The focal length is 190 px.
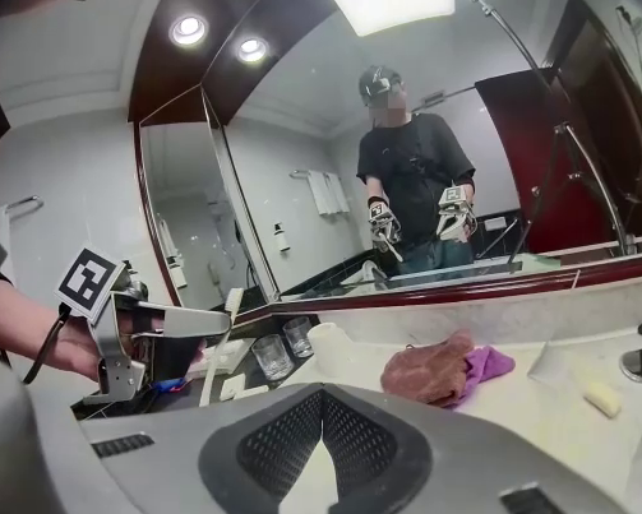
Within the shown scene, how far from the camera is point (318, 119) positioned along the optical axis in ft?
5.291

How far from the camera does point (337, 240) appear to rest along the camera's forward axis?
1.649 meters

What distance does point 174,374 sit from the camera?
0.172 m

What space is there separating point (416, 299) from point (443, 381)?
0.567 feet

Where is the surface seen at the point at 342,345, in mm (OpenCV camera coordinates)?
(46, 185, 376)

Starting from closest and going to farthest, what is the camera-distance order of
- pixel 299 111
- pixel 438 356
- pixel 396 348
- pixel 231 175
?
pixel 438 356, pixel 396 348, pixel 231 175, pixel 299 111

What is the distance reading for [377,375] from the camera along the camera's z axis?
0.321 metres

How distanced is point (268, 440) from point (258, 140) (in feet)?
5.008

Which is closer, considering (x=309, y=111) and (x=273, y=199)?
(x=273, y=199)

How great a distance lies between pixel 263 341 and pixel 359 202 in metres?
1.729

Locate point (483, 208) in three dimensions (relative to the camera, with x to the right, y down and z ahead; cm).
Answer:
(175.3, -58.3, 172.3)

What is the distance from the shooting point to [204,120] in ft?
3.071

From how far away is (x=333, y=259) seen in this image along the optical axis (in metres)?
1.548

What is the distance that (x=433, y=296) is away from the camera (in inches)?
12.63

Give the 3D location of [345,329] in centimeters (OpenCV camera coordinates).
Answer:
(6.4, 18.9, 47.4)

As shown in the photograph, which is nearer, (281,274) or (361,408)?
(361,408)

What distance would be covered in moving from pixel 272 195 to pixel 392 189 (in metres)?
0.732

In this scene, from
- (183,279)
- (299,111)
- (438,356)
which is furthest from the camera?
(299,111)

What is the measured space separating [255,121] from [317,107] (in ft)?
1.818

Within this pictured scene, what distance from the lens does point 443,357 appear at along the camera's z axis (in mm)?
244

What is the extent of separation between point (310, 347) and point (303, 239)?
92.0 cm

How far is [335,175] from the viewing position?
1.737 meters
